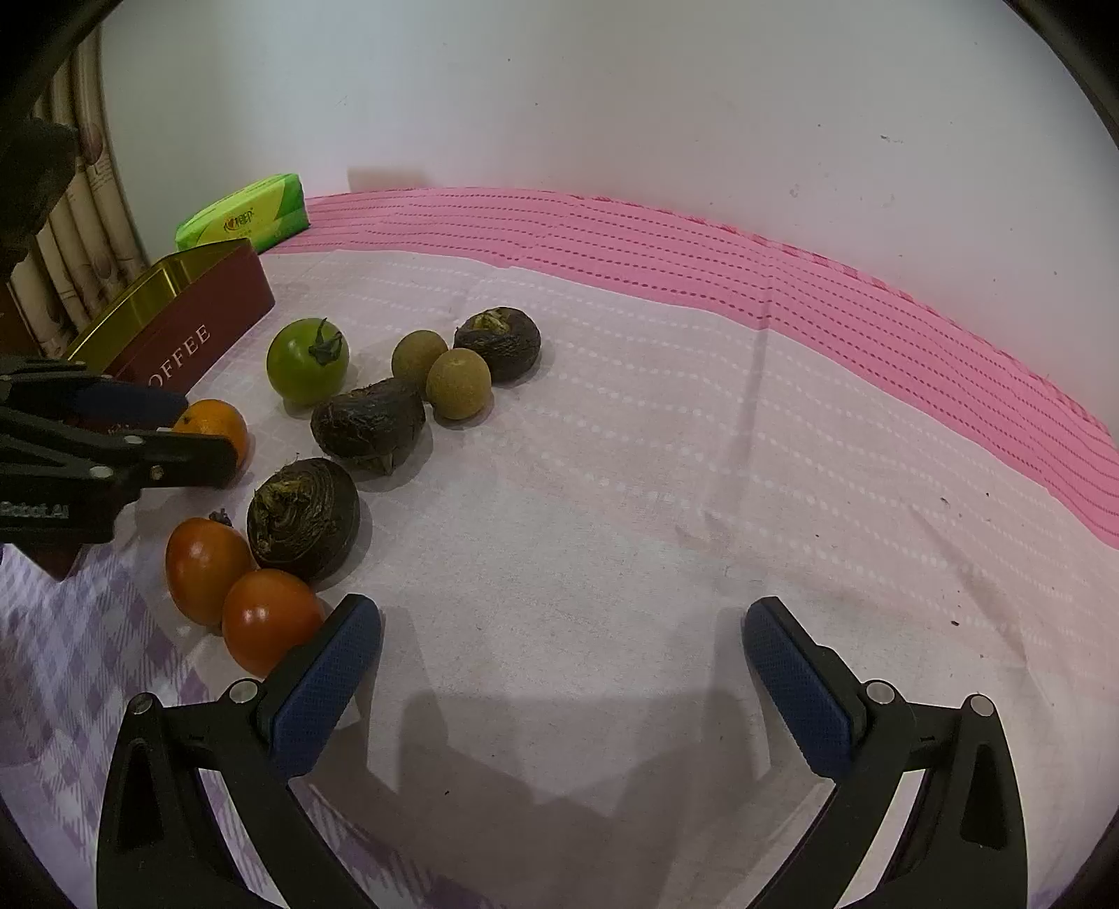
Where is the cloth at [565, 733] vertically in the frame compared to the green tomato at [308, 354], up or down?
Down.
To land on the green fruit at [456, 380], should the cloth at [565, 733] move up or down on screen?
Up.
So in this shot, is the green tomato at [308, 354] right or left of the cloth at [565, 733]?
Left.
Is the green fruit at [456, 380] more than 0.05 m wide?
No.
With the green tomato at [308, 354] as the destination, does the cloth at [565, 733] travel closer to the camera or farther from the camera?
Farther.
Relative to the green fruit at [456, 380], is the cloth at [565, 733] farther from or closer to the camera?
Closer.
